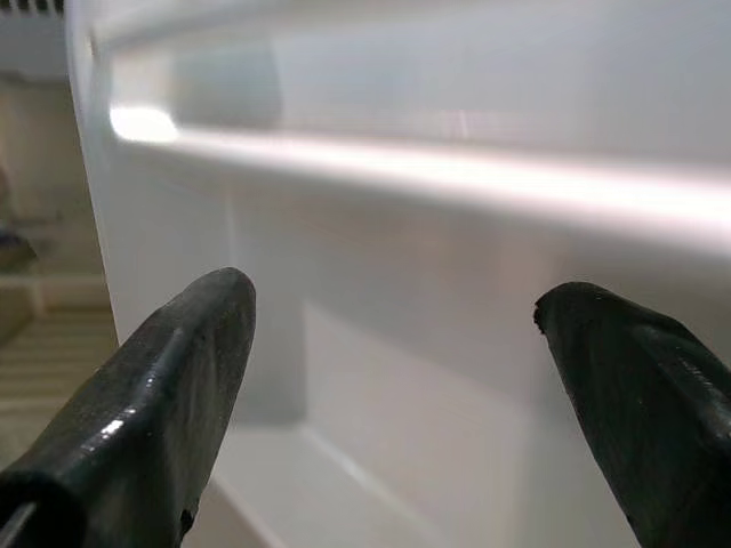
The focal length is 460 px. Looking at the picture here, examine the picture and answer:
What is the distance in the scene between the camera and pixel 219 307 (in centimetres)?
7.8

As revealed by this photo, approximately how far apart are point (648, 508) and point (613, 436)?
12mm

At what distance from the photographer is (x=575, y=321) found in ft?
0.292

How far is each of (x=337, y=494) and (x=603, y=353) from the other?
0.204 m

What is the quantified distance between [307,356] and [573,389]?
20.1 centimetres

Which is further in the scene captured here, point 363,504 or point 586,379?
point 363,504

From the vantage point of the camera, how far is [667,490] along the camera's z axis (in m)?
0.064

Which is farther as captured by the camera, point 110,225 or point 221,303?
point 110,225

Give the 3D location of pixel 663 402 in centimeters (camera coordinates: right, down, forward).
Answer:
(4.2, 1.9, 6.5)

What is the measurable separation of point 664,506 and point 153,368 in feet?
0.242

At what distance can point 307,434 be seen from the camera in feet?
0.928

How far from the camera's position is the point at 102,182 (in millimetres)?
251

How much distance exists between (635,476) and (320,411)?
8.89 inches

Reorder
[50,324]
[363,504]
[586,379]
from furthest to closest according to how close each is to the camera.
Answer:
[50,324] > [363,504] > [586,379]

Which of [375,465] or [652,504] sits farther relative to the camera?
[375,465]

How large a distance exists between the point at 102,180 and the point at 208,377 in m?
0.224

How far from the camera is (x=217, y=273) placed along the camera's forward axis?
94mm

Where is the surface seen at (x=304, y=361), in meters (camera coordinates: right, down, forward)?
(-0.035, 0.057, 0.279)

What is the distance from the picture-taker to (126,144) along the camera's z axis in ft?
0.799

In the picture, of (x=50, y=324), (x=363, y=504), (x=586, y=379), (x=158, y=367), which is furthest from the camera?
(x=50, y=324)

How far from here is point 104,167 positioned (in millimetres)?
248

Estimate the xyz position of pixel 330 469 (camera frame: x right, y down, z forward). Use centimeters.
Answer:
(-1.8, 11.4, 26.0)

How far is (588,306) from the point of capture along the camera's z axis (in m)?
0.086
